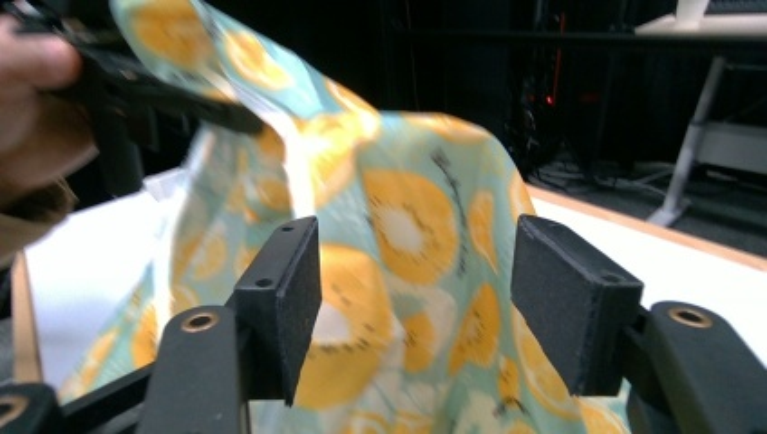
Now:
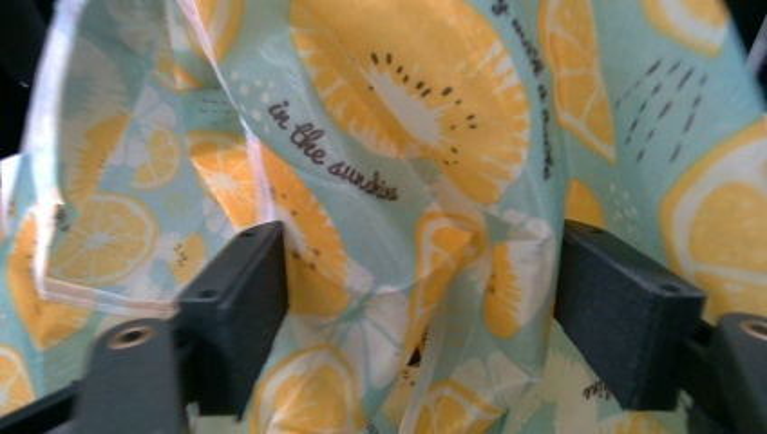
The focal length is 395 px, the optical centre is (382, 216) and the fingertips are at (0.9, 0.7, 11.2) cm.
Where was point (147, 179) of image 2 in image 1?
[200, 273]
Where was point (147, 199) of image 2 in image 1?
[197, 287]
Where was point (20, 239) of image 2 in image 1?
[144, 322]
